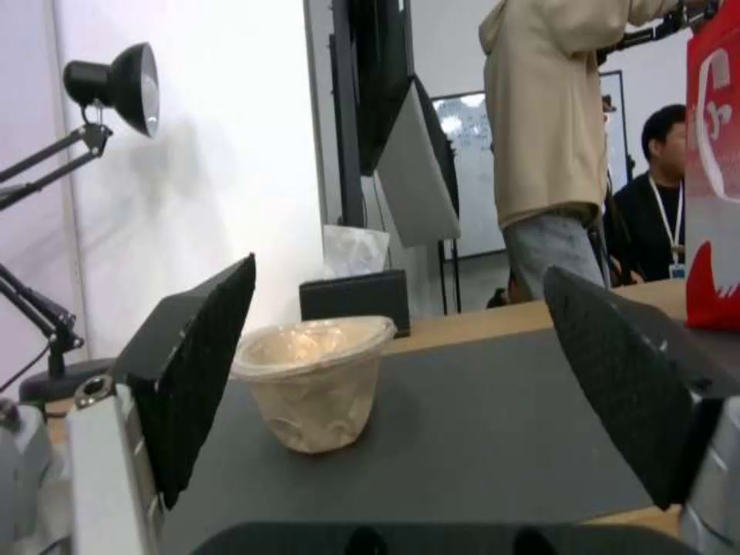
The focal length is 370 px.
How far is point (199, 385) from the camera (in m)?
0.09
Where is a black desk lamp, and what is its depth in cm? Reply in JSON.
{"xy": [124, 85], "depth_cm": 64.0}
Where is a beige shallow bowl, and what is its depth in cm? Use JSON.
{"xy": [309, 372], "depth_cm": 24.3}
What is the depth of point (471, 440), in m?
0.29
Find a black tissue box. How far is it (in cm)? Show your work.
Location: (374, 294)
Edge pixels: (301, 313), (408, 302)
Span in the image = √((408 - 301)² + (313 - 302)²) = 108 px
True span ≈ 19.3 cm
Distance from the camera = focal length · true span / span in the image = 370 · 19.3 / 108 = 66.1 cm
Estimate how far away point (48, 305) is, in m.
0.65
